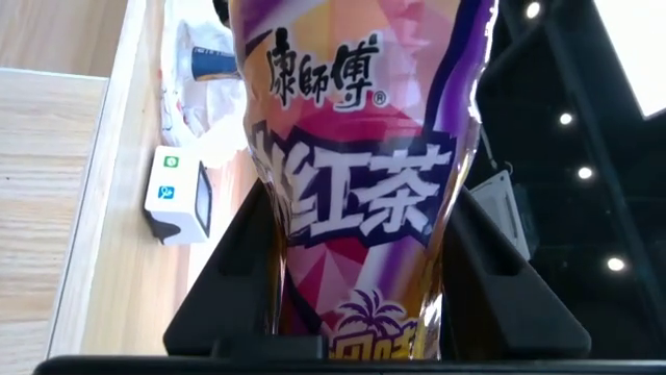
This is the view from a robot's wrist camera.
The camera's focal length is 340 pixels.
What's the distance from my viewpoint to the surface at [81, 291] in inches?
=> 10.7 inches.
What's the range from the camera to the surface at [86, 241] in inches?
=> 11.1 inches.
Along the viewing direction, how far away is the surface at [124, 210] in inches?
=> 13.8 inches.
How far does the camera sit from the surface at [139, 215] in inches?
=> 15.5 inches.
Does the camera see the surface at [154, 334] at a greater distance than the surface at [203, 23]?
=> Nope.
Let me know the depth of the surface at [142, 156]. In inches, please.
=> 15.8 inches.
